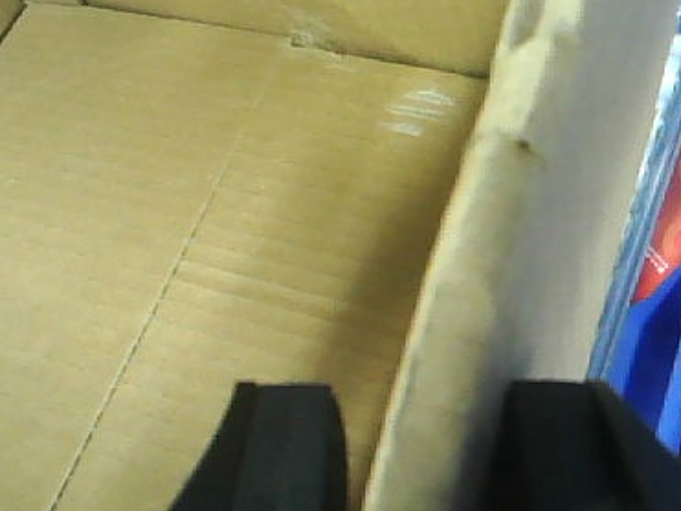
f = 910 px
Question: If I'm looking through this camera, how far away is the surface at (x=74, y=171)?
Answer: The camera sees the surface at (x=74, y=171) at a depth of 14.5 inches.

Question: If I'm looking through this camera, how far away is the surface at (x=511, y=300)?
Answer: The camera sees the surface at (x=511, y=300) at a depth of 4.0 inches.

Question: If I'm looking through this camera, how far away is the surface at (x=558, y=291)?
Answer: The camera sees the surface at (x=558, y=291) at a depth of 5.3 inches.

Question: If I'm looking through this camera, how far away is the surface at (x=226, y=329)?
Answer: The camera sees the surface at (x=226, y=329) at a depth of 12.4 inches.

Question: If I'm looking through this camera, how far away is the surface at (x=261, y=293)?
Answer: The camera sees the surface at (x=261, y=293) at a depth of 12.6 inches.

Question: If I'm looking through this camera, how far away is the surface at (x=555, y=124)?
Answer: The camera sees the surface at (x=555, y=124) at a depth of 4.0 inches.

